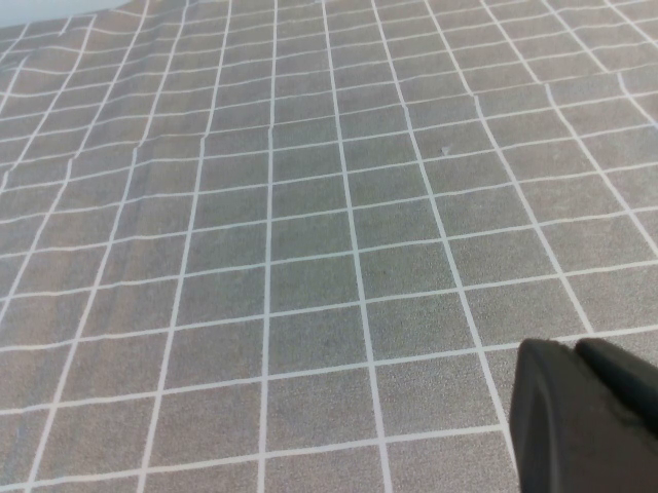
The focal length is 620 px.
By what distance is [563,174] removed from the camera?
37.7 centimetres

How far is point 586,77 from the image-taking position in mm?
456

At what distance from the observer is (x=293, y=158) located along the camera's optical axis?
0.429 m

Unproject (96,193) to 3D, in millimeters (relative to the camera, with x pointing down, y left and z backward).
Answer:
(-46, 157, -429)

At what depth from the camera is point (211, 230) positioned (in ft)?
1.250

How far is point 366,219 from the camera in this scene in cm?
37.0

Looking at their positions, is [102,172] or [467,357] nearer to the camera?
[467,357]

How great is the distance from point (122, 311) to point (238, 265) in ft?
0.218

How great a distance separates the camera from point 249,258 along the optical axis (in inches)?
14.05

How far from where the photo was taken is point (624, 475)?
7.7 cm

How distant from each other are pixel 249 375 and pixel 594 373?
0.209 meters

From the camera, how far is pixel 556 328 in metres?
0.291

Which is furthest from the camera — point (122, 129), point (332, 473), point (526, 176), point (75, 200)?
point (122, 129)

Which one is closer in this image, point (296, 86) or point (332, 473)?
point (332, 473)

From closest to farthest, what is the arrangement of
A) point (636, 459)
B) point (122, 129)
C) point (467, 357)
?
point (636, 459), point (467, 357), point (122, 129)

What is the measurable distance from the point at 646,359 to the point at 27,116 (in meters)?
0.497

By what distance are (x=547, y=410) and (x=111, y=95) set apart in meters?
0.525

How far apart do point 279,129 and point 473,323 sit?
0.231 m

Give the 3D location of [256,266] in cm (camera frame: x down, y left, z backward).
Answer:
(0.3, 3.9, -35.1)

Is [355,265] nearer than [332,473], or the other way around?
[332,473]

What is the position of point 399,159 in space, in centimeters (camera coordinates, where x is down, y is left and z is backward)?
(-6.7, -4.9, -41.2)

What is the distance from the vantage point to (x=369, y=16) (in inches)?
23.50

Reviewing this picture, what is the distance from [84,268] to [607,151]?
0.324 metres
